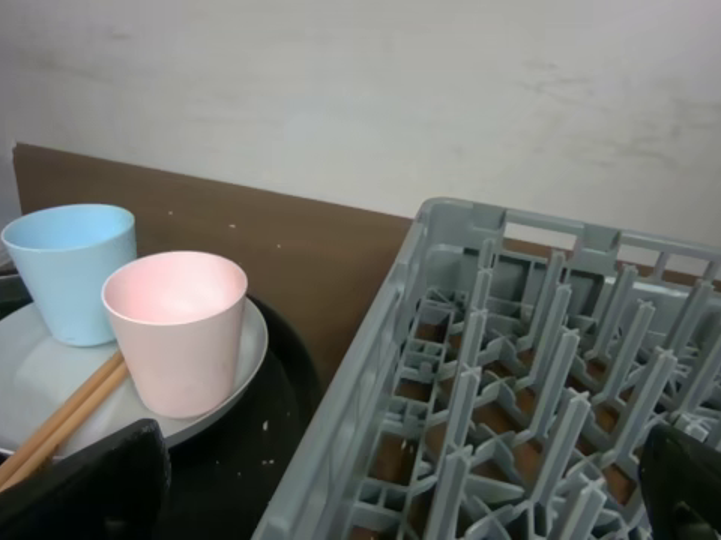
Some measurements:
Input: Can I get the width of the pale pink cup? Reply in plain English.
Output: The physical width of the pale pink cup comes out to 6.8cm.
Input: Can you estimate how long the pale pink cup is? Reply in plain English.
Output: Taking its longest dimension, the pale pink cup measures about 10.1cm.
